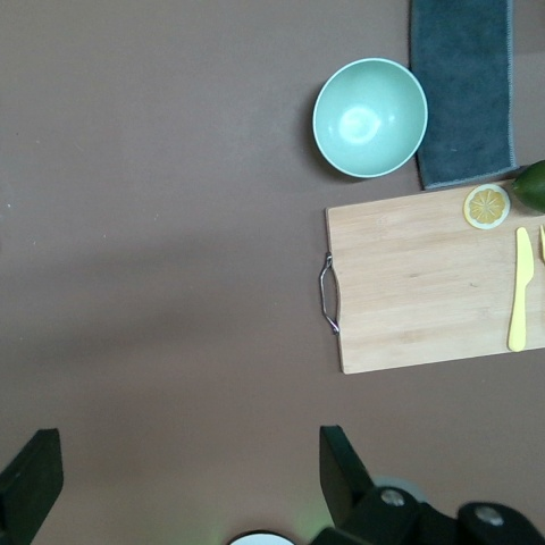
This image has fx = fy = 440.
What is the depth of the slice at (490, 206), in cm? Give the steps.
True size: about 6.0 cm
Edges: (463, 206), (510, 206)
Size in the image = 510 - 463 = 47 px
Depth = focal length * true size / size in the image = 440 * 6.0 / 47 = 56.2 cm
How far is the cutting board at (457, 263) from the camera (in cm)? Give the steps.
True size: about 23.5 cm
Edges: (448, 189), (469, 356)
Size in the image = sqrt((469 - 448)^2 + (356 - 189)^2) = 168 px
Depth = focal length * true size / size in the image = 440 * 23.5 / 168 = 61.5 cm
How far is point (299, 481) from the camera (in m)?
0.668
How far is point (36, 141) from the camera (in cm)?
57.2
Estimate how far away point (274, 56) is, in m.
0.544
